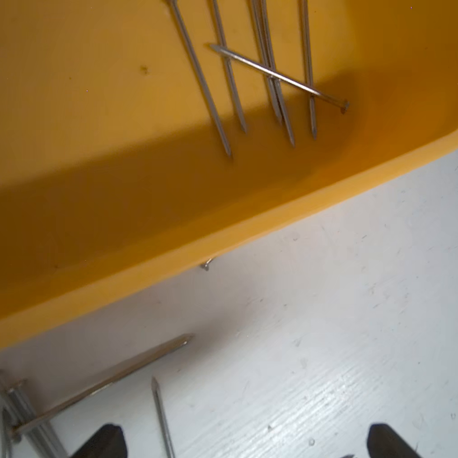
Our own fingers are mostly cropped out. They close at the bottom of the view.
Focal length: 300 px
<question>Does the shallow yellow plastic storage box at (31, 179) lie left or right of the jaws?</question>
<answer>left</answer>
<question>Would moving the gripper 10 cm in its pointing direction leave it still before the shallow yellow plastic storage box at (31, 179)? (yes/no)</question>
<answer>No</answer>
